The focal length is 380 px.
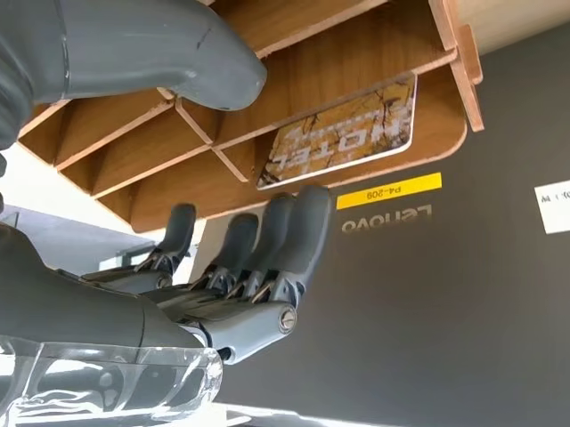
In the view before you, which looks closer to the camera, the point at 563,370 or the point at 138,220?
the point at 563,370

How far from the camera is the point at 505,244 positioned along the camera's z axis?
0.620 ft

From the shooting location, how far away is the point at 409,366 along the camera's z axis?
184 millimetres

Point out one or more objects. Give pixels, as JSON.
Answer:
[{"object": "hotel room key card", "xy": [340, 133]}, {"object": "rack", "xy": [154, 143]}]

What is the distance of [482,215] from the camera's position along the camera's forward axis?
20.2cm

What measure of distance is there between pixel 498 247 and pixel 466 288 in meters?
0.03

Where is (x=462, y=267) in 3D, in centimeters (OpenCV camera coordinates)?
(8.8, 2.7, 19.5)

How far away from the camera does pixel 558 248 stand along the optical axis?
0.17 m

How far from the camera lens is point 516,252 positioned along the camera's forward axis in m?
0.18

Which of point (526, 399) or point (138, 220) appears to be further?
point (138, 220)

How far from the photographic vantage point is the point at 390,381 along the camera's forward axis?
18.5 centimetres

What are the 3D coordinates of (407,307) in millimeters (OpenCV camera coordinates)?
(63, 48, 200)

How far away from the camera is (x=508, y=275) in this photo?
7.13 inches

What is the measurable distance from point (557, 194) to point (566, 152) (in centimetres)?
2.4

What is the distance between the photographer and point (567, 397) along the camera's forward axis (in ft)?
0.49

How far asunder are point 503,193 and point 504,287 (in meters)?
0.05

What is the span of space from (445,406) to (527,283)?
6.5 cm
